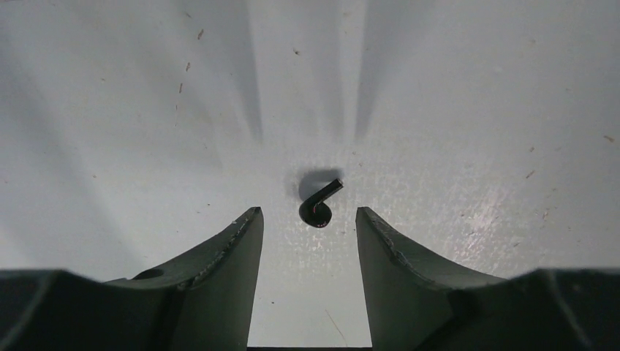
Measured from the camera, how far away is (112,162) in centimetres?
16.7

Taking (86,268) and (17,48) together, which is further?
(86,268)

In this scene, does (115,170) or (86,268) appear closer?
(115,170)

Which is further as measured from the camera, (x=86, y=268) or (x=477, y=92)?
(x=86, y=268)

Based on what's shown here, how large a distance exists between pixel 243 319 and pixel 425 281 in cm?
7.1

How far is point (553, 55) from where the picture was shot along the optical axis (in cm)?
13.1

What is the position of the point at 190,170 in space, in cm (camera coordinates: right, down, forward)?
(-6.6, -0.3, 17.0)

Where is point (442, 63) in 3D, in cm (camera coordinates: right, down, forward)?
(5.6, -4.8, 13.4)

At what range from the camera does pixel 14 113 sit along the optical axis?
5.86 inches

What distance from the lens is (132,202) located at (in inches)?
7.31

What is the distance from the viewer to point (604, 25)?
4.88 inches

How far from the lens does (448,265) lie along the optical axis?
0.082 m

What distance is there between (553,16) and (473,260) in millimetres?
158

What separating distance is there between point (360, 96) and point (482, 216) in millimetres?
115

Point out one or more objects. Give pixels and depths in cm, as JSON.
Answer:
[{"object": "tiny glossy black earbud", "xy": [319, 206], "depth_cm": 18.3}]

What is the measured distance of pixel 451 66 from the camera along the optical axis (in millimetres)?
134

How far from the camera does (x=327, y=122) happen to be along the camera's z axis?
0.152 metres

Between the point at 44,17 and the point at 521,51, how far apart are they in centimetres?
19.3
